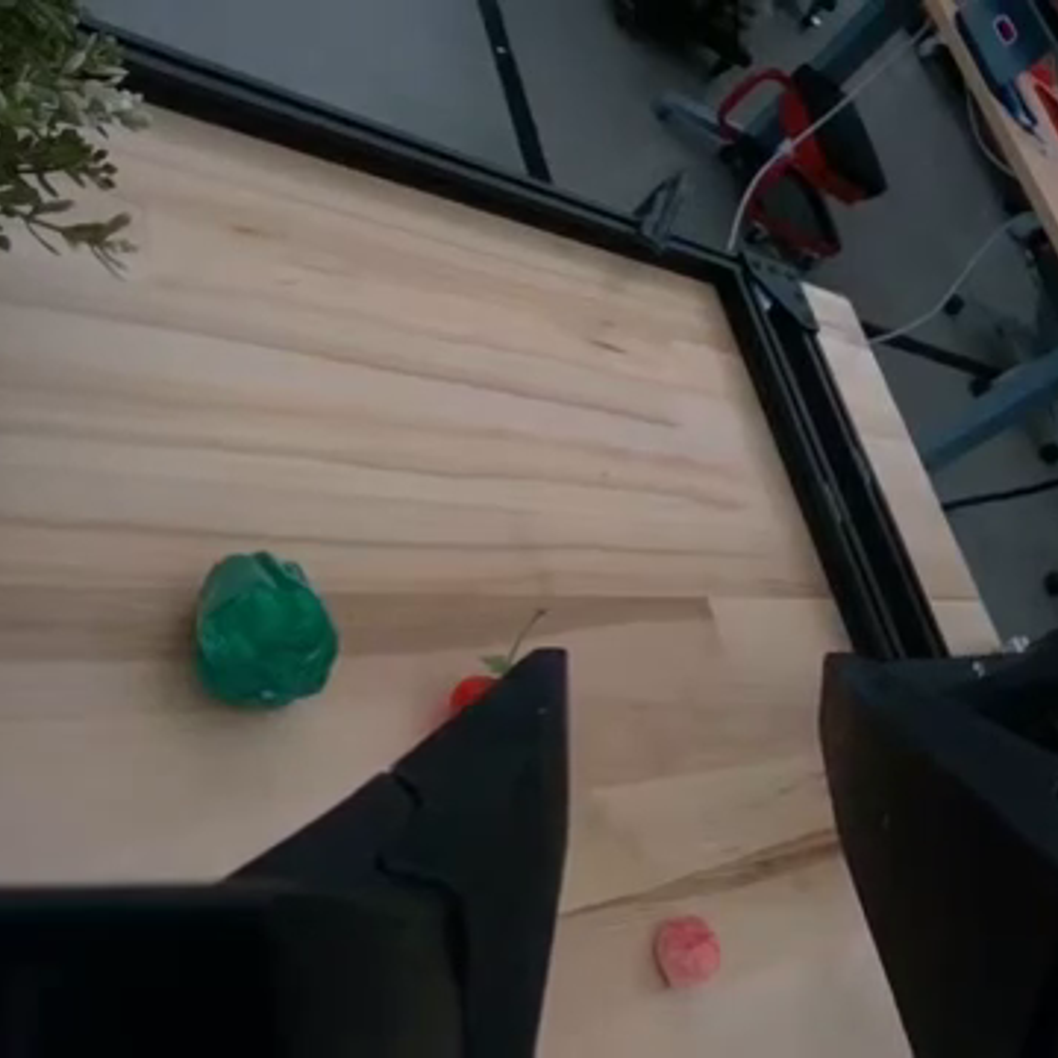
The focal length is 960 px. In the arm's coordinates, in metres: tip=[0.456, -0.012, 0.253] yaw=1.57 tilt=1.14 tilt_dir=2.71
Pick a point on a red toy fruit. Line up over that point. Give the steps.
Red toy fruit: pixel (683, 936)
Going straight down, the gripper lands at: (37, 1001)
Offset right in the picture ≈ 0.229 m
Offset up in the picture ≈ 0.048 m
Picture right, in the arm's axes = (cos(yaw), sin(yaw)) = (cos(1.57), sin(1.57)) = (0.001, 1.000)
Picture up, in the arm's axes = (-sin(yaw), cos(yaw)) = (-1.000, 0.001)
Move = offset right · picture right + offset up · picture up = 0.229 · (0.001, 1.000) + 0.048 · (-1.000, 0.001) = (-0.048, 0.229) m
Target = tip + move = (0.456, -0.012) + (-0.048, 0.229) = (0.408, 0.217) m
Distance to move = √((-0.048)² + 0.229²) = 0.234 m
Lined up before the move (within 0.02 m)? 0.234 ≥ 0.02, so no
